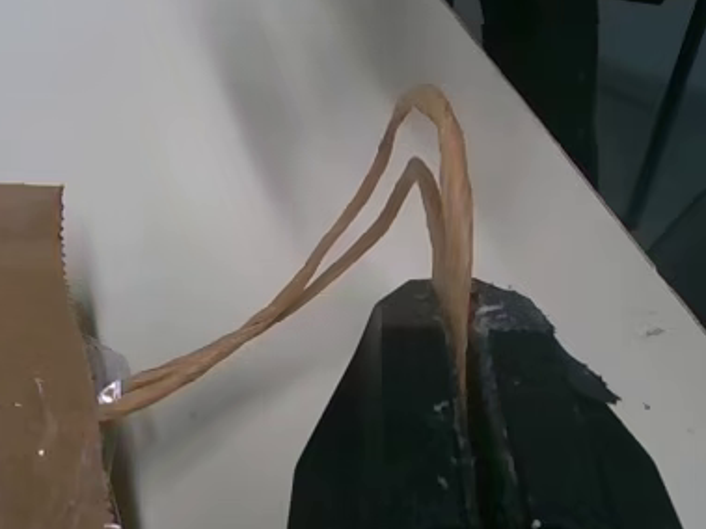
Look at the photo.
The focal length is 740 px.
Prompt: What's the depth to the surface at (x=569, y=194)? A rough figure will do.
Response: 7 inches.

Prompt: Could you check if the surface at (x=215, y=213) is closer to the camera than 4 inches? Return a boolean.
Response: False

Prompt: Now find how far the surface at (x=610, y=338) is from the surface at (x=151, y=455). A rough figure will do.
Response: 4 inches.

